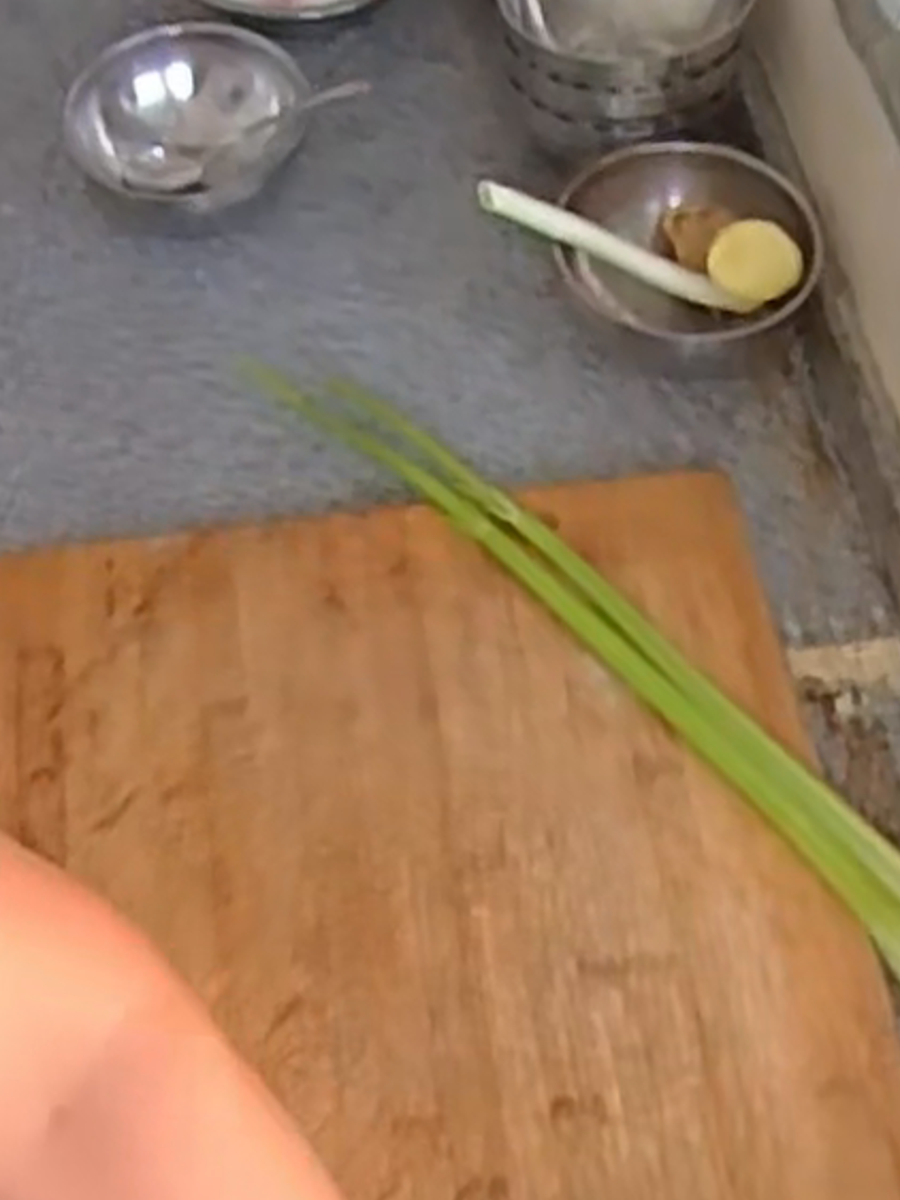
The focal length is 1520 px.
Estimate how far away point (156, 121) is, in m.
0.889
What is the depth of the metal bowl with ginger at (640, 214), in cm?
85.8
